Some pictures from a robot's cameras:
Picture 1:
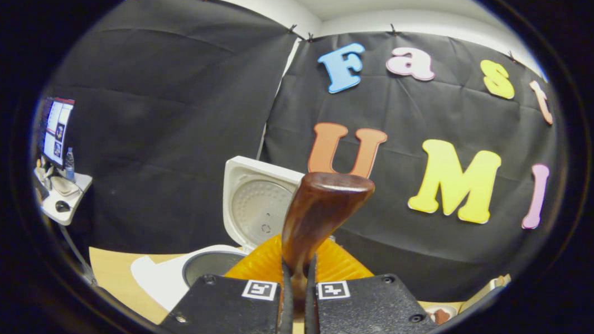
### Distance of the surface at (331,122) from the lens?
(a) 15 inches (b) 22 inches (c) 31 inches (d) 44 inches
c

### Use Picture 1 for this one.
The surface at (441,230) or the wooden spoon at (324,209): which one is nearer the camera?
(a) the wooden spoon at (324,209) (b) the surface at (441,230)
a

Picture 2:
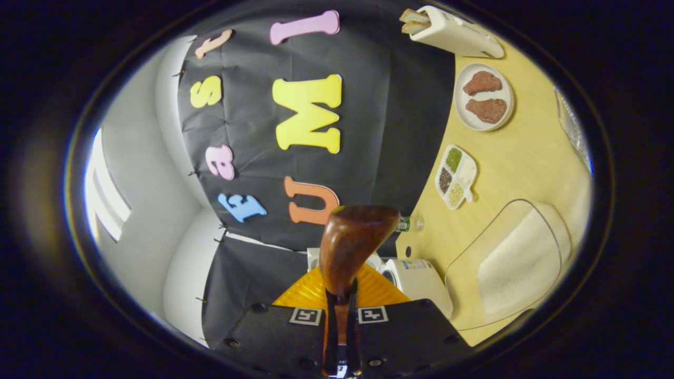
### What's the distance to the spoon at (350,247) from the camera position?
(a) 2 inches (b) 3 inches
b

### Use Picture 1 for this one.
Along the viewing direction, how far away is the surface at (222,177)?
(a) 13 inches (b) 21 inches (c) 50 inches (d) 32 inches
d

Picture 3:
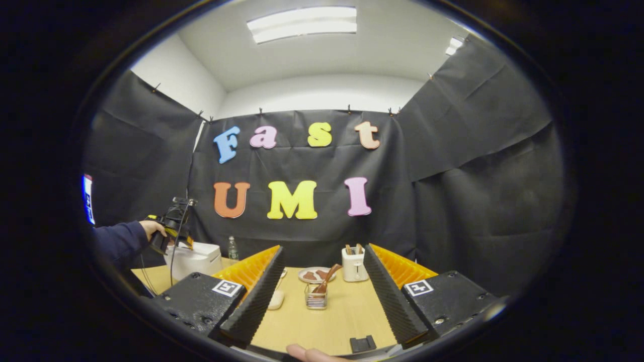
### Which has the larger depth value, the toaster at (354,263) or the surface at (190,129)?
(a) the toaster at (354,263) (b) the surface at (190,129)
b

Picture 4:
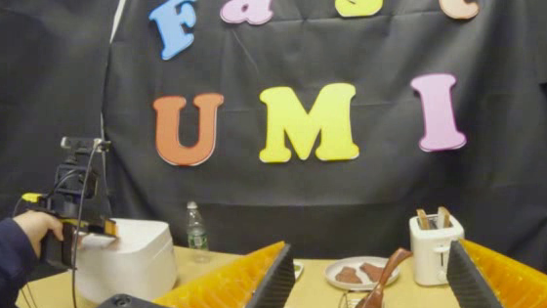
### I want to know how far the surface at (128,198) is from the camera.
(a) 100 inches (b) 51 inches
b

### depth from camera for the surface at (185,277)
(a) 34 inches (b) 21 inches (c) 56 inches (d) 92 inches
a

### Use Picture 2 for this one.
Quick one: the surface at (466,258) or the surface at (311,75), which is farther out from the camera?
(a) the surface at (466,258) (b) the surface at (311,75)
b

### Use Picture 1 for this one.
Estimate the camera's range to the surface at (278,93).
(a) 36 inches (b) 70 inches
a

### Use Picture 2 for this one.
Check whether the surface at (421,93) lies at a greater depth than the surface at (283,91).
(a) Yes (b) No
b

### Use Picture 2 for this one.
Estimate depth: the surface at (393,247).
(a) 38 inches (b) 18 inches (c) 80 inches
a

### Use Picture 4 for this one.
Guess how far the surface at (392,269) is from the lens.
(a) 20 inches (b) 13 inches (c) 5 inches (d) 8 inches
a

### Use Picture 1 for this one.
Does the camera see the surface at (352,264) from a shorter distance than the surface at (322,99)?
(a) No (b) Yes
b

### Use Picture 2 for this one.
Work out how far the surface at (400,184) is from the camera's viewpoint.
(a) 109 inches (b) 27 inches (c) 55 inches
b

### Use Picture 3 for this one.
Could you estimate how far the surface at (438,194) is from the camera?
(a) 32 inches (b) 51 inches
a

